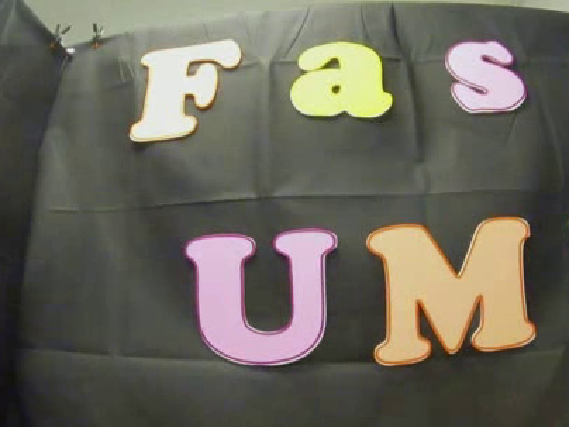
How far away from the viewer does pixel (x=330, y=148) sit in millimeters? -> It's roughly 934mm from the lens.
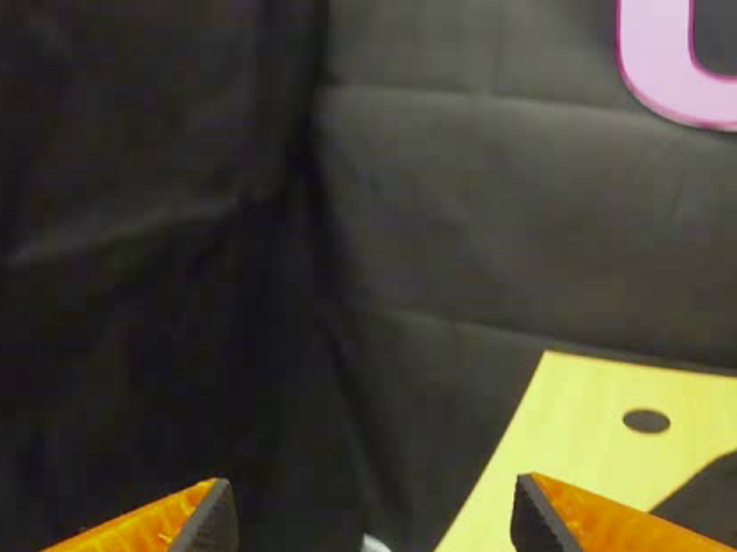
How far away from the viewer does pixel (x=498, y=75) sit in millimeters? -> It's roughly 699mm from the lens.
